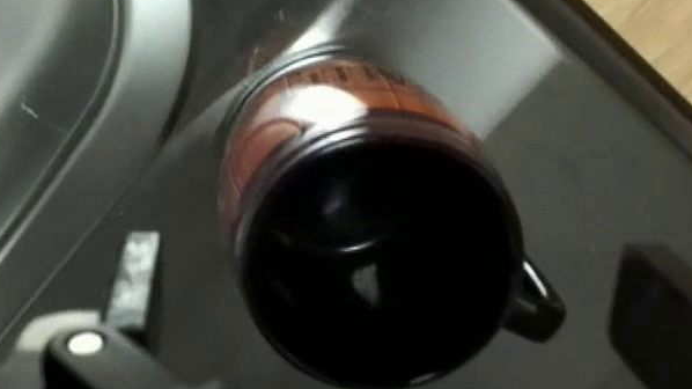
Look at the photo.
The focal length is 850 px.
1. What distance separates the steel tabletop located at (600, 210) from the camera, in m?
~0.391 m
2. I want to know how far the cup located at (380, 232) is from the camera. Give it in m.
~0.281 m
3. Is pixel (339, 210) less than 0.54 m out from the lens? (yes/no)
Yes
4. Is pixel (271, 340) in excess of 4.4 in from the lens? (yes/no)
Yes
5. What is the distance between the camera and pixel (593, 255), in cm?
~39.9 cm
